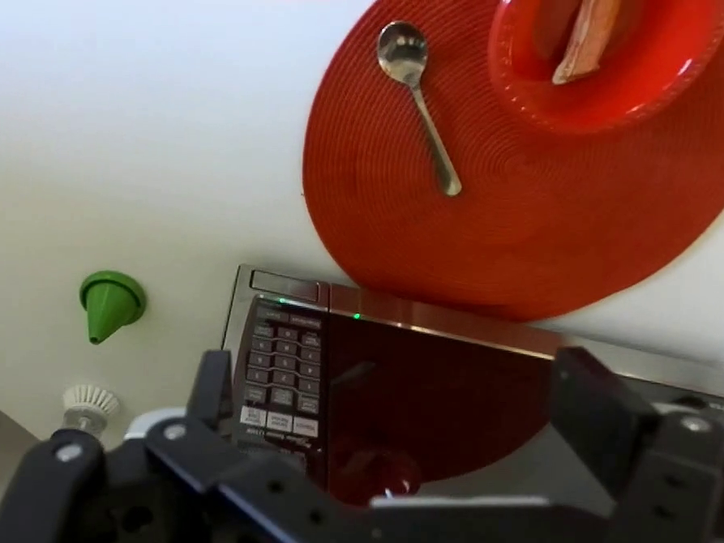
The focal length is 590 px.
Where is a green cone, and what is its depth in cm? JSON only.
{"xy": [113, 298], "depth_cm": 61.0}
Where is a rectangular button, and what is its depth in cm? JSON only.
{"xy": [305, 426], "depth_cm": 43.8}
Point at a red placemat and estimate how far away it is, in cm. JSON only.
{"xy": [579, 211], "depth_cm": 52.6}
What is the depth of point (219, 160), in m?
0.529
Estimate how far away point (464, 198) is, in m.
0.531
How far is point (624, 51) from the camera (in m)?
0.422
